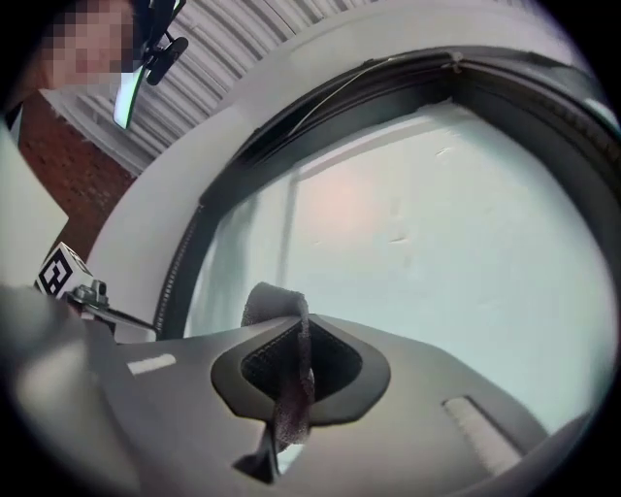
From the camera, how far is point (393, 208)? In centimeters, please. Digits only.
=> 14.9
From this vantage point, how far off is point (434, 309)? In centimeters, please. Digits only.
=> 8.9
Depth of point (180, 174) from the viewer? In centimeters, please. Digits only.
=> 49.2
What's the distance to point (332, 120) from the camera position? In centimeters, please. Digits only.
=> 24.5
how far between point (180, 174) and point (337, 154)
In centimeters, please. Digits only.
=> 68.2
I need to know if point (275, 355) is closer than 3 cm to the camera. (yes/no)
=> no
